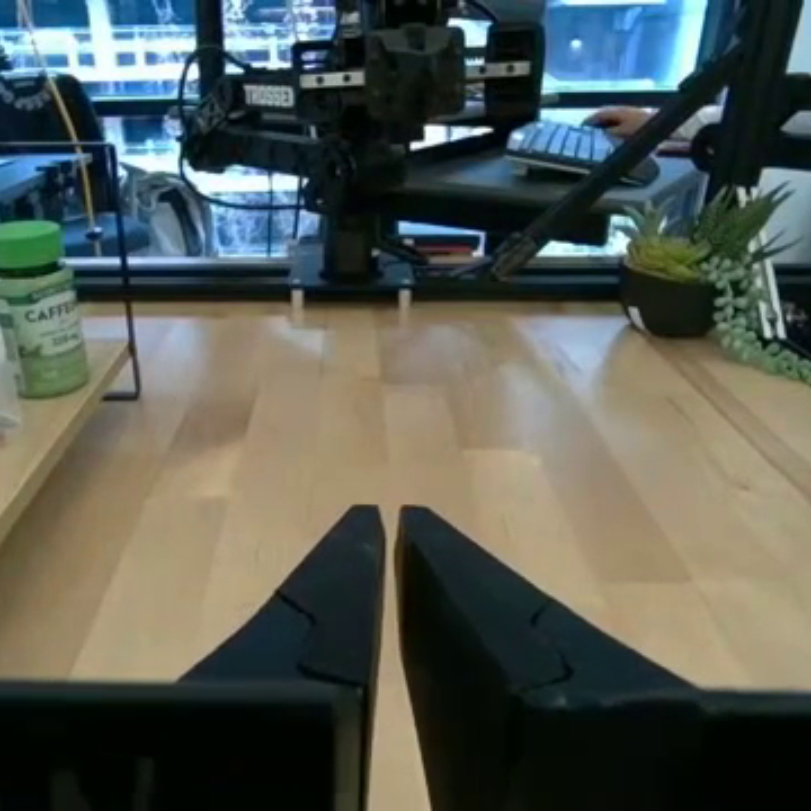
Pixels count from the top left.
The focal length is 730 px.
measured depth of the green bottle: 42.5 centimeters
the green bottle offset left or right: Left 18.3 centimeters
